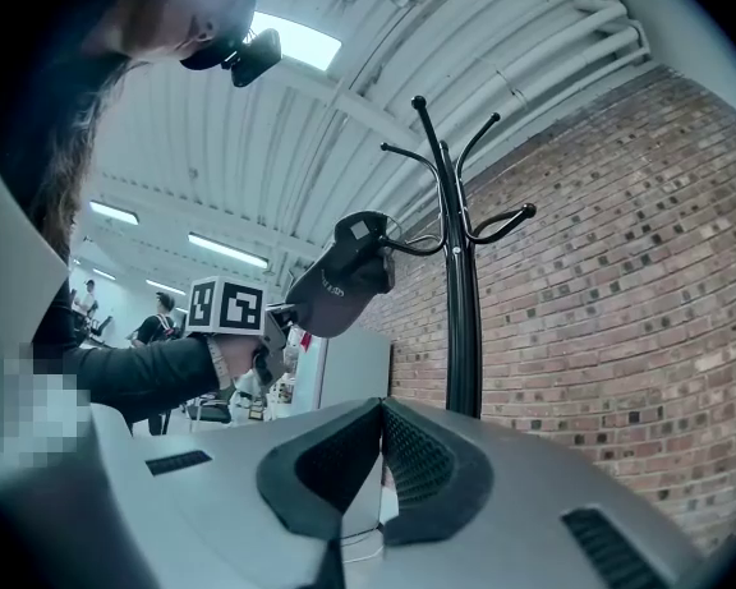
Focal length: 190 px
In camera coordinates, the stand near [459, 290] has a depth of 0.27 m.
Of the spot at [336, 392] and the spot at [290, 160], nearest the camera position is the spot at [336, 392].
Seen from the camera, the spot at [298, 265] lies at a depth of 2.96 m.
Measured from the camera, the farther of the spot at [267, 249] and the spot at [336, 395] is the spot at [267, 249].
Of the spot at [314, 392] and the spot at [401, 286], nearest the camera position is the spot at [314, 392].
